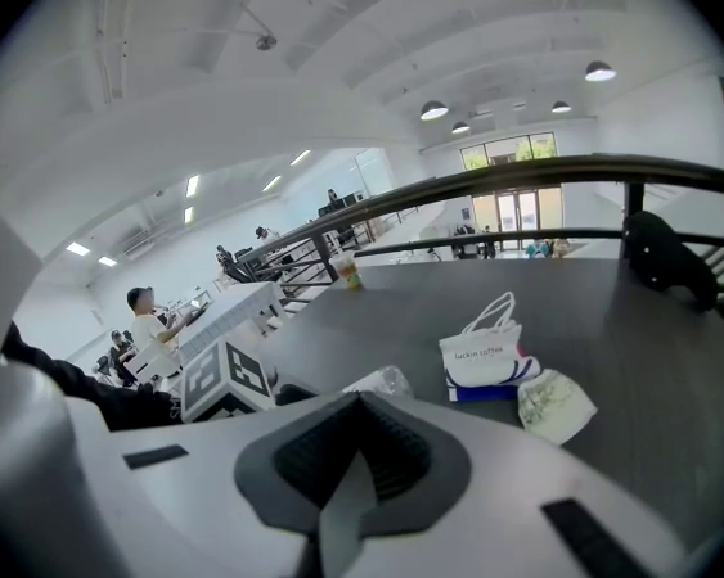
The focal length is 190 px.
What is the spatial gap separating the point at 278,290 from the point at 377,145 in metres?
4.504

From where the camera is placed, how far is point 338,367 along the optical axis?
0.406m

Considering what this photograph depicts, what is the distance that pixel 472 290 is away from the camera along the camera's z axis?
18.72 inches

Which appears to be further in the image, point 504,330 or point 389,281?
point 389,281

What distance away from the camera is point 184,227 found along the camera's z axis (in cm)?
428.2

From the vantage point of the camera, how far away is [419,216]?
541.8cm

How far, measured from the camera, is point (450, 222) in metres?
6.863

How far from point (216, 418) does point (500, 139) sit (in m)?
7.695

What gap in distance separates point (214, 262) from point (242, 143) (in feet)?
14.090

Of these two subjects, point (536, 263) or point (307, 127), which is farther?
point (307, 127)

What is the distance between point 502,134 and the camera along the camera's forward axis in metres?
4.213

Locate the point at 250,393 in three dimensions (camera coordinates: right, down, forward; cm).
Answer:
(-9.6, 9.0, 14.1)

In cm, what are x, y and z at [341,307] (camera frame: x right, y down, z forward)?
(-6.9, 6.3, 64.9)

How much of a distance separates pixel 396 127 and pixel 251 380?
6.371m

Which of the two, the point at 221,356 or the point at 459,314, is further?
the point at 459,314

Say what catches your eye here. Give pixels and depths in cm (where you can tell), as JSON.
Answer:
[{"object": "crumpled white wrapper", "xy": [553, 407]}, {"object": "white paper bag", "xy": [482, 348], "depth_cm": 27.2}]

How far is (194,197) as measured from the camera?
13.289ft

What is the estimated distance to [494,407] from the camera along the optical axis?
21.4cm
